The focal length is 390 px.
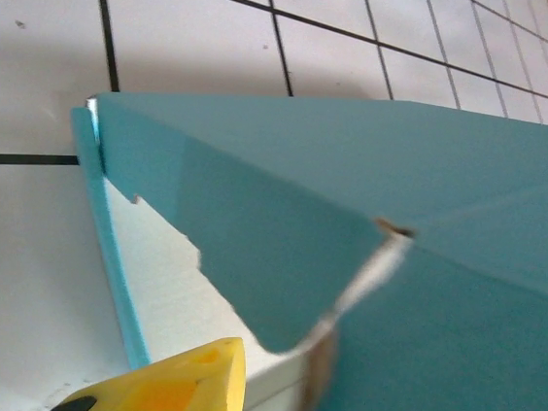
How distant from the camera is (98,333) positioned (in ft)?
0.466

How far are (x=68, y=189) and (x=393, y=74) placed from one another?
0.249m

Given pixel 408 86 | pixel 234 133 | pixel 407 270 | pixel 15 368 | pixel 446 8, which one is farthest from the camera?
pixel 446 8

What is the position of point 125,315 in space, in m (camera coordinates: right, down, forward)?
(-0.057, 0.043, 0.149)

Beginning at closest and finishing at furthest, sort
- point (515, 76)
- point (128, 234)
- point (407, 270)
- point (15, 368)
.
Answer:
1. point (407, 270)
2. point (15, 368)
3. point (128, 234)
4. point (515, 76)

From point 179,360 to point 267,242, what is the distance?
30mm

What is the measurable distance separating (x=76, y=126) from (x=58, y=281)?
0.194ft

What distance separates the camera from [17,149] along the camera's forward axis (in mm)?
144

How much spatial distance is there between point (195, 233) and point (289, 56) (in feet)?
0.552

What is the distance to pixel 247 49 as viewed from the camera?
22.0cm

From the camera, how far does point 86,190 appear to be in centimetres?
15.3

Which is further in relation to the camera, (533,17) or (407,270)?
(533,17)

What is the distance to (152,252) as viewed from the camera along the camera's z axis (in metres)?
0.161

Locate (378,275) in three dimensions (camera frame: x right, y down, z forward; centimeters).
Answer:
(1.7, 1.1, 6.0)

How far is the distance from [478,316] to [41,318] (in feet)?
0.456

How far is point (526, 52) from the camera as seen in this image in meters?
0.495

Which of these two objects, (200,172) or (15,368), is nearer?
(200,172)

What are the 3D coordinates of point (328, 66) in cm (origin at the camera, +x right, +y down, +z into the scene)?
(3.7, -9.2, 25.7)

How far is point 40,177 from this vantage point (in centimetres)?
14.6

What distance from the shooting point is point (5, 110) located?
0.145 meters

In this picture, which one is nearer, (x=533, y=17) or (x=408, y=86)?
(x=408, y=86)

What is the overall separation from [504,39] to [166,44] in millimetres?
448

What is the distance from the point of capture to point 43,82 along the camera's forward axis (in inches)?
6.10
